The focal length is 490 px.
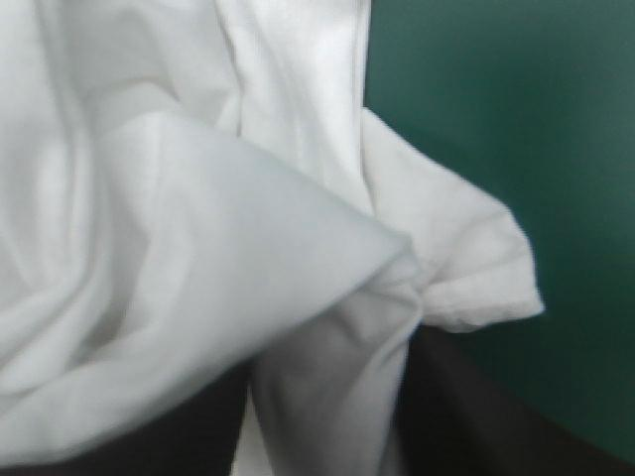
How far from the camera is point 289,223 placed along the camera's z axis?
110mm

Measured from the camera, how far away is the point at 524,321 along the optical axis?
0.352ft

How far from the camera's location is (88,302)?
0.113 meters

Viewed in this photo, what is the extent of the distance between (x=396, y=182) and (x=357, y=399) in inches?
1.94

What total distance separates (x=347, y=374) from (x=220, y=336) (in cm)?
2.8

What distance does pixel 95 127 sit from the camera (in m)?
0.128

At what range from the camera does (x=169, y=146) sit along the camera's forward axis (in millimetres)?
122

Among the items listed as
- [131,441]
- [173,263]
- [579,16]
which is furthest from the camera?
[173,263]

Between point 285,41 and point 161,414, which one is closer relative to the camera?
point 161,414

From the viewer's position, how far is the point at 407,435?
0.348 ft

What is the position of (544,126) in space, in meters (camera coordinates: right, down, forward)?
(0.044, -0.017, 0.096)

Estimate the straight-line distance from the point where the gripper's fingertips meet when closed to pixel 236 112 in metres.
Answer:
0.062

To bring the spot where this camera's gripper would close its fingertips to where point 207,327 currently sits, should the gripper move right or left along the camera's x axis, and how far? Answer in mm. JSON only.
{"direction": "left", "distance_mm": 23}

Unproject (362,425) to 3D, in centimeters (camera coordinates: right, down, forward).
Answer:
(1.0, 4.4, 10.2)

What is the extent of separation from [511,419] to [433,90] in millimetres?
64

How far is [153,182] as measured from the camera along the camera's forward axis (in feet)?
0.397

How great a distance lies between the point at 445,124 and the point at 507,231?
27 mm

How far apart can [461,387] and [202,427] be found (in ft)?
0.150

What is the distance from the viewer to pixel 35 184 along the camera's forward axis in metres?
0.124

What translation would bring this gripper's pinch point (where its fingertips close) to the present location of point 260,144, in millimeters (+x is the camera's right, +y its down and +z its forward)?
(-15, -50, 0)

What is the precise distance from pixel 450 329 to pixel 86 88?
0.110 metres

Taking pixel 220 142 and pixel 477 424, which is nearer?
pixel 477 424

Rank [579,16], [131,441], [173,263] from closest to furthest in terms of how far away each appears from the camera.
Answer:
[131,441] → [579,16] → [173,263]

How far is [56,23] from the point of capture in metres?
0.124

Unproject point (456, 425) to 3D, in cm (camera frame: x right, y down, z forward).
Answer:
(2.3, 3.5, 8.1)

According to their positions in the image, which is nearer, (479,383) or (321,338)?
(479,383)
